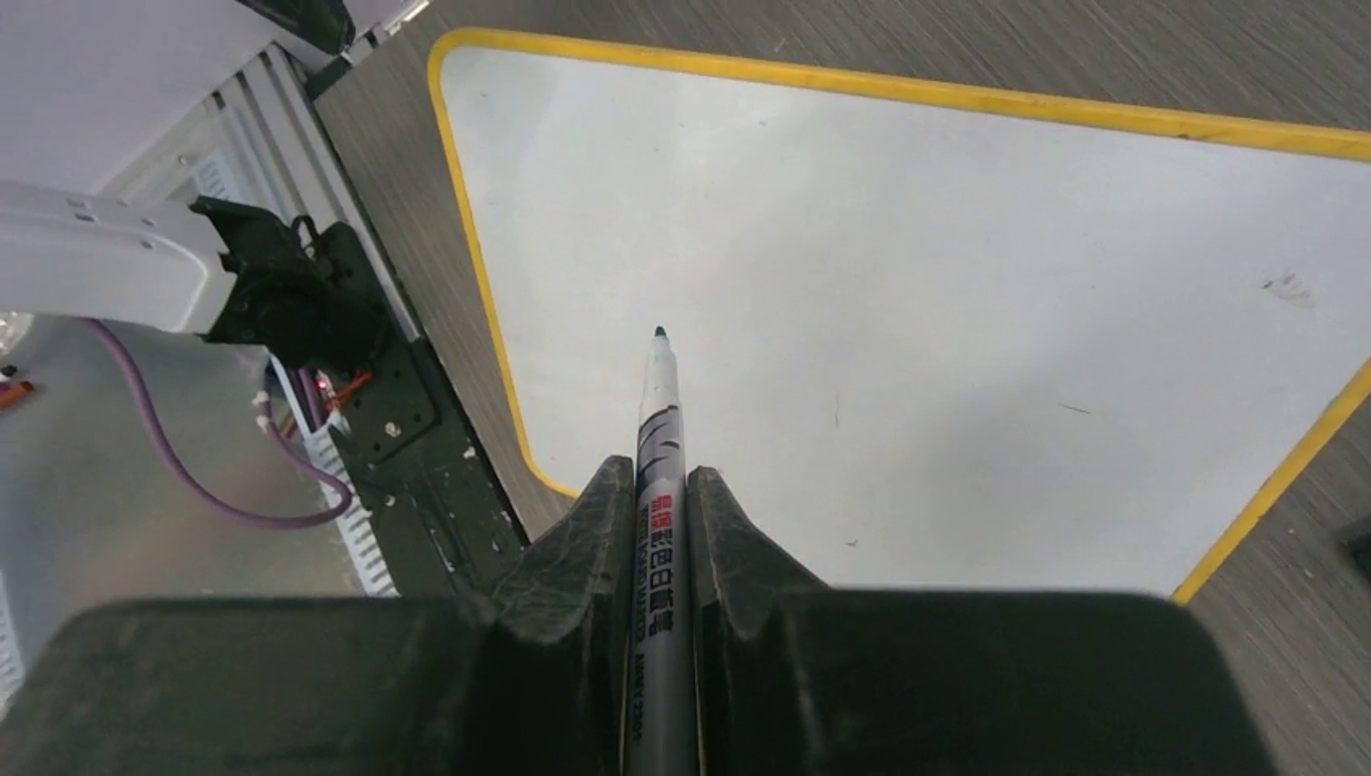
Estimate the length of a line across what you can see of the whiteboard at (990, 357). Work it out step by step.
True size ≈ 34.2 cm
Endpoints: (486, 290), (1327, 403)
Size in the image = sqrt((1327 - 486)^2 + (403 - 290)^2) = 849 px
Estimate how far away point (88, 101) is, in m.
0.597
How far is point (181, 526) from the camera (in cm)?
57.2
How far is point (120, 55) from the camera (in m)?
0.580
